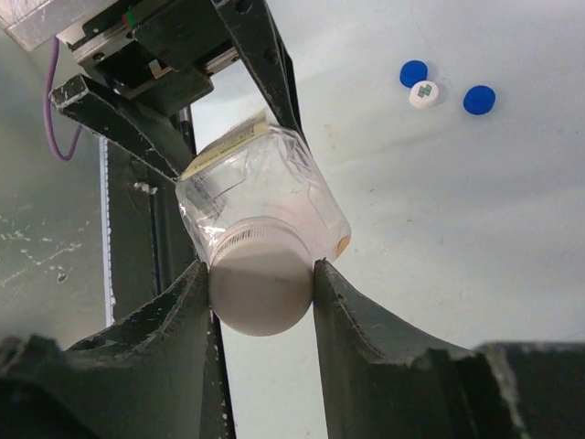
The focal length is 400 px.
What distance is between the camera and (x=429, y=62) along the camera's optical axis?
47.2 cm

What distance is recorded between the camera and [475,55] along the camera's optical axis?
46.4cm

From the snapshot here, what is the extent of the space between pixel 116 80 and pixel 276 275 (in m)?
0.152

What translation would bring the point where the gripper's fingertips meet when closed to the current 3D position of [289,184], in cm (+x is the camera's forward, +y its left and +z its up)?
(3.1, -1.0, 3.4)

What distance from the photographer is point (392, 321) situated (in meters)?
0.087

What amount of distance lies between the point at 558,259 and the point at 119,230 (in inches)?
18.48

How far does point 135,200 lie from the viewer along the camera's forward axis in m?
0.479

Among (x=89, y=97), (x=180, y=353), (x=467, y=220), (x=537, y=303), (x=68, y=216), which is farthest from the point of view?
(x=68, y=216)

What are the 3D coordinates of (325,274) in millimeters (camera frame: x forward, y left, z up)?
(121, -10, -17)

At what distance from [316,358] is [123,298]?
0.229 metres

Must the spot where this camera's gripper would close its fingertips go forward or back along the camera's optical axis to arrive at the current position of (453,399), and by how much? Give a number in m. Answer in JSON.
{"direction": "back", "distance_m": 0.110}

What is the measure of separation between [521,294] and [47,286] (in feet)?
1.721

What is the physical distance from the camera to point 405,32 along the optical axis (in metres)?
0.491

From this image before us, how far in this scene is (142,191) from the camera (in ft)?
1.578

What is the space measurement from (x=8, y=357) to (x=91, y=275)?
1.581 feet

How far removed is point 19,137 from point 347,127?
47.6cm

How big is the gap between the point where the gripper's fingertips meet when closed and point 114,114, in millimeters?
117

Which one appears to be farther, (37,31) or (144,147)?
(144,147)

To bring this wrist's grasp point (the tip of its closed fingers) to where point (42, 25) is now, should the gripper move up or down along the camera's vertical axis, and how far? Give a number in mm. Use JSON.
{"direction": "up", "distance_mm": 85}

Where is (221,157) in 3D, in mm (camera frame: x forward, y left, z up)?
(190, 35, 30)

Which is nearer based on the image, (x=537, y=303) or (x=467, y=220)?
(x=537, y=303)

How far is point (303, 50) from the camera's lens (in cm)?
50.9

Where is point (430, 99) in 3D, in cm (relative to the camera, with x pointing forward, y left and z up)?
(44.4, -15.1, 13.3)

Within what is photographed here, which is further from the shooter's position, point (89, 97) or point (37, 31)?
point (89, 97)

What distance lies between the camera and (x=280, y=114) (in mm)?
222

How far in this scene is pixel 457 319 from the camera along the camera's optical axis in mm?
381

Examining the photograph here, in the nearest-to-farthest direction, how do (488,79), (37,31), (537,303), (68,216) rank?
(37,31) < (537,303) < (488,79) < (68,216)
